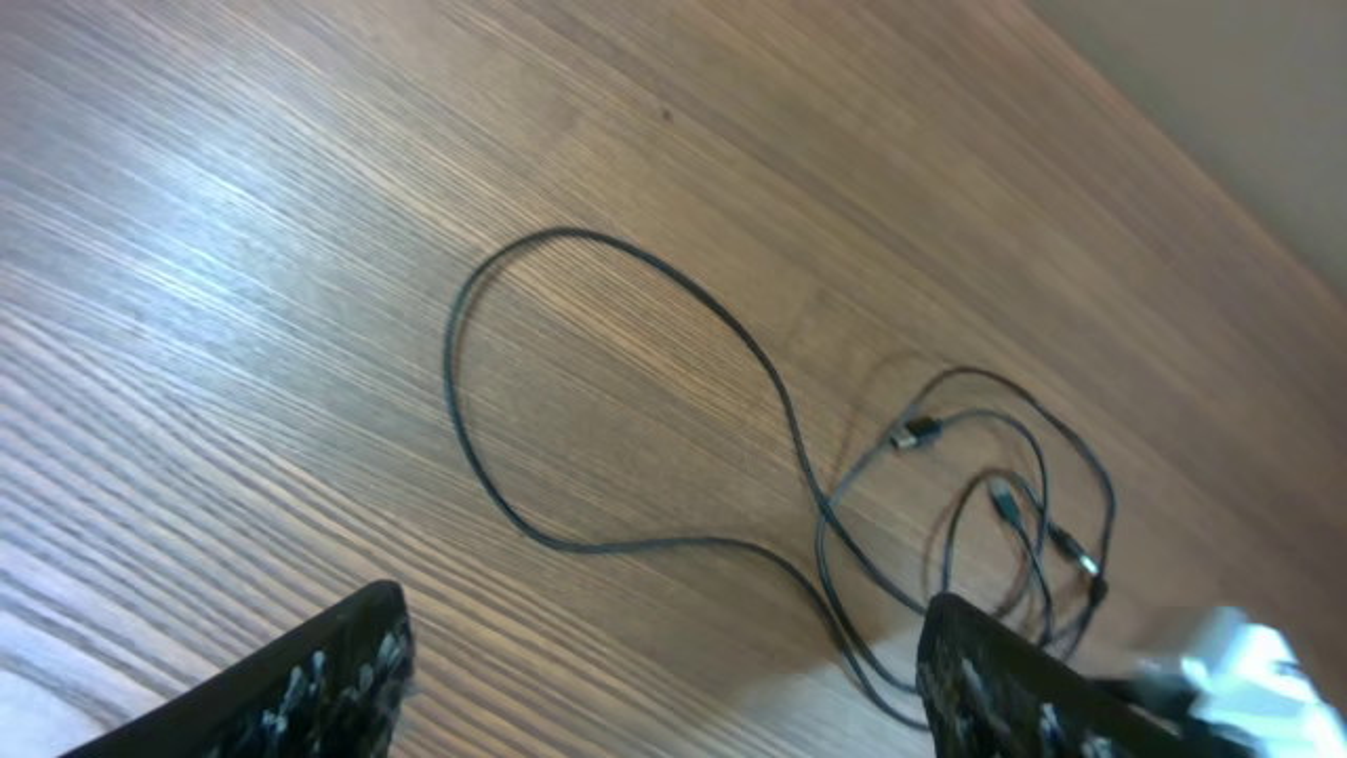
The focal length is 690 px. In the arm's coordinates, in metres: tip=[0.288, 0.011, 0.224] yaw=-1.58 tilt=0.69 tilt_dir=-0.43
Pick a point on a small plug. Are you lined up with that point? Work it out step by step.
Small plug: at (914, 432)
Where the gripper would land if lowered straight down: (505, 530)
Error right in the image: about 0.231 m
Error up in the image: about 0.055 m
Image right, in the arm's axes = (cos(yaw), sin(yaw)) = (cos(-1.58), sin(-1.58)) = (-0.009, -1.000)
Image up, in the arm's axes = (-sin(yaw), cos(yaw)) = (1.000, -0.009)
Move = error right * image right + error up * image up = 0.231 * (-0.009, -1.000) + 0.055 * (1.000, -0.009) = (0.053, -0.231) m
Goal = tip + move = (0.288, 0.011) + (0.053, -0.231) = (0.341, -0.220) m
Length of the move = sqrt(0.053^2 + (-0.231)^2) = 0.237 m
Lined up (within 0.02 m)? 0.237 >= 0.02, so no
